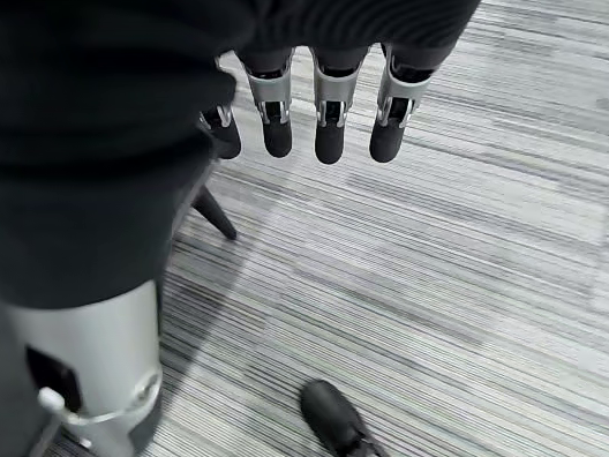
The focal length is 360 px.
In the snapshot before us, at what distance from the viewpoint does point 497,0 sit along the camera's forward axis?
2.713 feet

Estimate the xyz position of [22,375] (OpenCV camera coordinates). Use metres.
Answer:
(-0.239, 0.125, 0.305)

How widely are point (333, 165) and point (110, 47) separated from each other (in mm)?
678

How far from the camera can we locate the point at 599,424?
47.4cm

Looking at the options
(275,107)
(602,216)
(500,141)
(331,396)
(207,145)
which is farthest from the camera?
(500,141)

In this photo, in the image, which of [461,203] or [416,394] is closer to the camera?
[416,394]

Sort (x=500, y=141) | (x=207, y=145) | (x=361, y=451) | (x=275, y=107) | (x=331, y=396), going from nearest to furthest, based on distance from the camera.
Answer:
(x=207, y=145) < (x=275, y=107) < (x=361, y=451) < (x=331, y=396) < (x=500, y=141)

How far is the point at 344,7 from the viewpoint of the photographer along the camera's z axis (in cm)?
7.2

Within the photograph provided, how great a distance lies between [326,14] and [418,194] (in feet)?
2.036

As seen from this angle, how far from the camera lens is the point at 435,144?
0.698 meters

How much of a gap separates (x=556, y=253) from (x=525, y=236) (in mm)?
50

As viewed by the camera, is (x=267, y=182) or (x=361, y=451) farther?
(x=267, y=182)

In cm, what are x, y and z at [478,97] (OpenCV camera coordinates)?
(34.1, -25.6, 72.7)

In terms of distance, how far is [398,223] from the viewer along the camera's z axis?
2.102ft

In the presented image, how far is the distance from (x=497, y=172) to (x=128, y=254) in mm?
702

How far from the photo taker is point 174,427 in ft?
1.844

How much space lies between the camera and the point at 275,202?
704mm

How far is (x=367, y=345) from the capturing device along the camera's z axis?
560mm

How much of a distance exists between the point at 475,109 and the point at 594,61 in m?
0.247

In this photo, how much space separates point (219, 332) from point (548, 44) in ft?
2.794

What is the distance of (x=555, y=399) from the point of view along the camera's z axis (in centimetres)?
49.2

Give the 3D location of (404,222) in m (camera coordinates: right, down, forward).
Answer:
(0.176, -0.011, 0.640)

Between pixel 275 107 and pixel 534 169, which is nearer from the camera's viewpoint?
pixel 275 107
